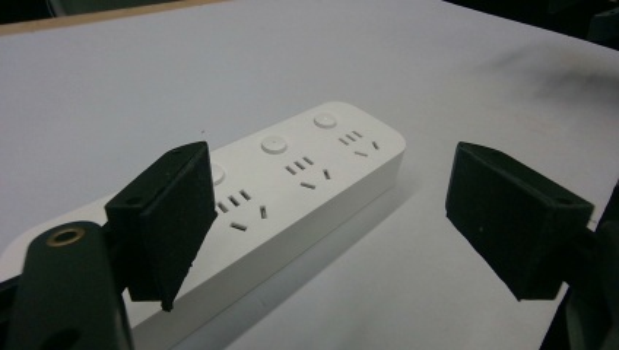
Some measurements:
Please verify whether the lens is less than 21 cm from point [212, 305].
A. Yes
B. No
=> A. Yes
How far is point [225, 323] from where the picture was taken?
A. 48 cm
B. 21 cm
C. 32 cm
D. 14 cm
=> D. 14 cm
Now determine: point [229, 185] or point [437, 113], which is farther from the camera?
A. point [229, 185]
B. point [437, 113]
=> B. point [437, 113]
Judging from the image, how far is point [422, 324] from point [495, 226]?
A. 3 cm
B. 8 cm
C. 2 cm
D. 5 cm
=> B. 8 cm
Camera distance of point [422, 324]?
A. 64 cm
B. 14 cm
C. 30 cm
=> B. 14 cm
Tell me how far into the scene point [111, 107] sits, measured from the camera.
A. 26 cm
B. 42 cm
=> A. 26 cm
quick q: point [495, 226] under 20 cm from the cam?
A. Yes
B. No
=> A. Yes
